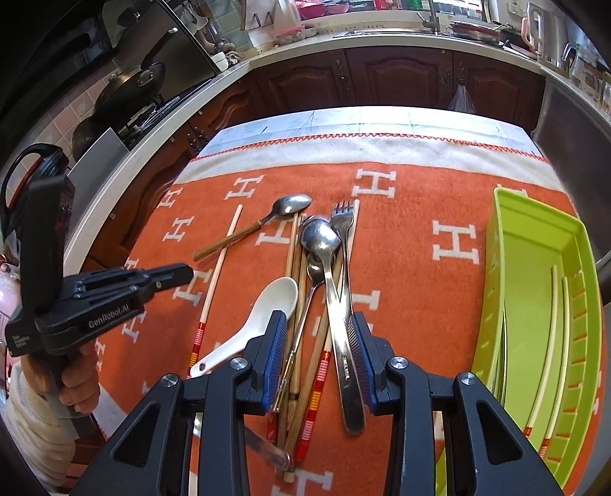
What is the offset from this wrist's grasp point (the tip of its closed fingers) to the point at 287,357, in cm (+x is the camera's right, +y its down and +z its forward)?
(-2.3, 3.7, 4.1)

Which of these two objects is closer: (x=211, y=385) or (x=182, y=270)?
(x=211, y=385)

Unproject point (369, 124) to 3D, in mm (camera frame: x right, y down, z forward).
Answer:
(85, -218, 321)

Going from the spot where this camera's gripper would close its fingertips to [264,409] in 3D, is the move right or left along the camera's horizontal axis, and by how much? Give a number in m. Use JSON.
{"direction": "left", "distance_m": 0.018}

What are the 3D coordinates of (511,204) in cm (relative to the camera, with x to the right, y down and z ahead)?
(17.4, -5.1, 15.1)

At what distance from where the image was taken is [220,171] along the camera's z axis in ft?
1.141

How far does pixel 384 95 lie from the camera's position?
66.0 centimetres

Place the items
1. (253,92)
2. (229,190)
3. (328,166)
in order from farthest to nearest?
(253,92)
(229,190)
(328,166)

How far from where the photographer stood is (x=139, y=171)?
372mm

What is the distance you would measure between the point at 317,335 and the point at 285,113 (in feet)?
3.045

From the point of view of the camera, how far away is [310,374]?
6.26 inches

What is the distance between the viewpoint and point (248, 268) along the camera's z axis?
230mm

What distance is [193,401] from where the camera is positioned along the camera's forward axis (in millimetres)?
63

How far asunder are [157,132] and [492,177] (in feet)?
2.040

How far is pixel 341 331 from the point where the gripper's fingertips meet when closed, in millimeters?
47

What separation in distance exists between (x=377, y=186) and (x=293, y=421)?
239mm

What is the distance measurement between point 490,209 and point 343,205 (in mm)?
161

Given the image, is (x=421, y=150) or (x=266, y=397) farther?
(x=421, y=150)

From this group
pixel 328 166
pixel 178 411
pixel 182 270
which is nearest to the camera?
pixel 178 411

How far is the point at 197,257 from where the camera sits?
0.238 m

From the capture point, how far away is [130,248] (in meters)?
0.389

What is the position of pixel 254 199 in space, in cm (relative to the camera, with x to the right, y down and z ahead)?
(-7.6, -7.9, 28.2)

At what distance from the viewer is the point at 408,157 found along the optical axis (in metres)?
0.257

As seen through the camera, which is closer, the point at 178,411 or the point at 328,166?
the point at 178,411

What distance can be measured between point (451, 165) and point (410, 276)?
16.3 cm

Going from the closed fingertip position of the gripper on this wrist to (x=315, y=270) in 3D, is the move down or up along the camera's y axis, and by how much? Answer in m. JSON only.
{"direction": "up", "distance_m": 0.029}

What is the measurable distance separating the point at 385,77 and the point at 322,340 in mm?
847
